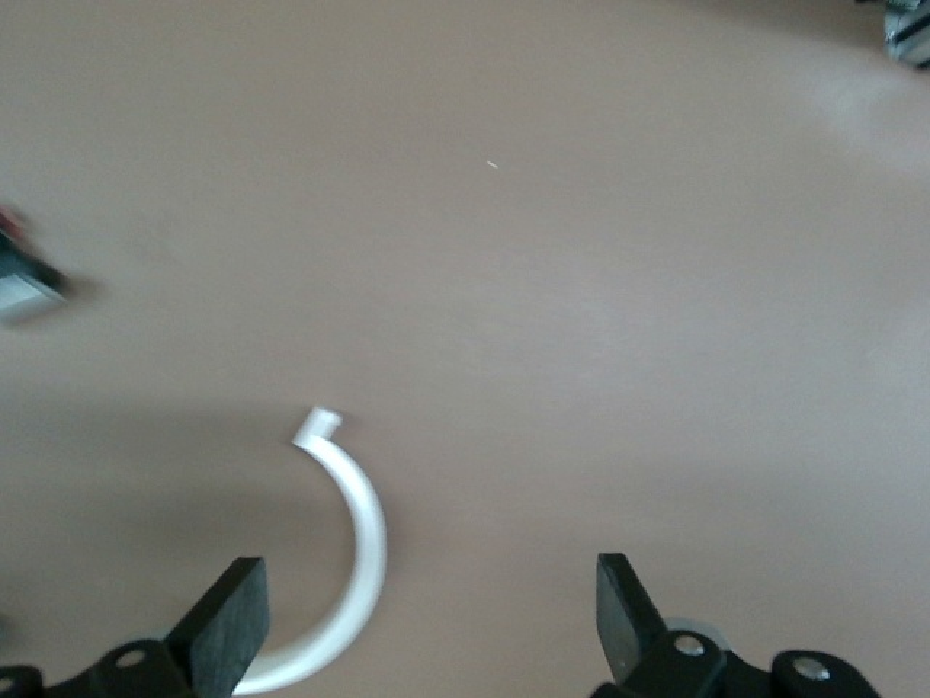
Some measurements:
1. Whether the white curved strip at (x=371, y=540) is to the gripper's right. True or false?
False
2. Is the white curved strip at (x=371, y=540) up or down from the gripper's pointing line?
The gripper should go down.
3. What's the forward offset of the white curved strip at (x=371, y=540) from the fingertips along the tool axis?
Around 18 centimetres to go.
